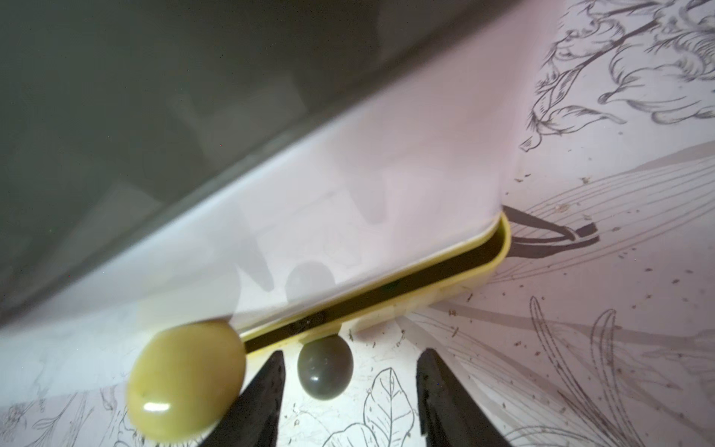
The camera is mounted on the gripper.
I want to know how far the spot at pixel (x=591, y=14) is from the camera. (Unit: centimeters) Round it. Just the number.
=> 16
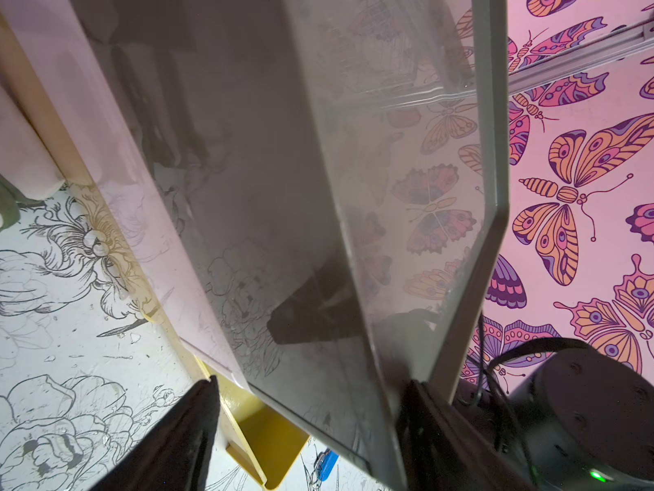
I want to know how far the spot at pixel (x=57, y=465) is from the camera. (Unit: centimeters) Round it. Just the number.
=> 17
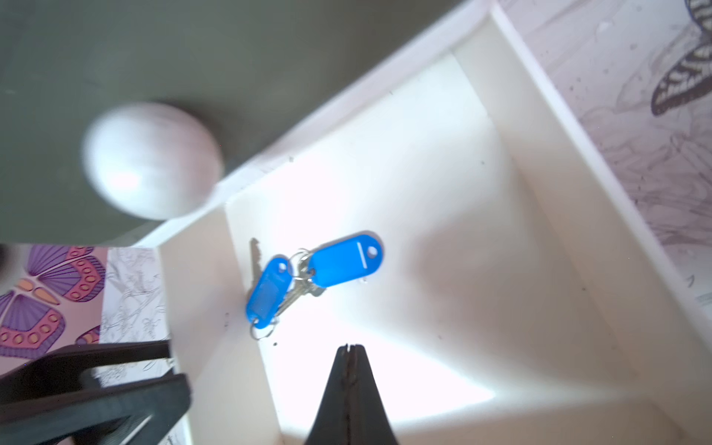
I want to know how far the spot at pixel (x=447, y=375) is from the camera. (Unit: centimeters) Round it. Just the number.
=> 13
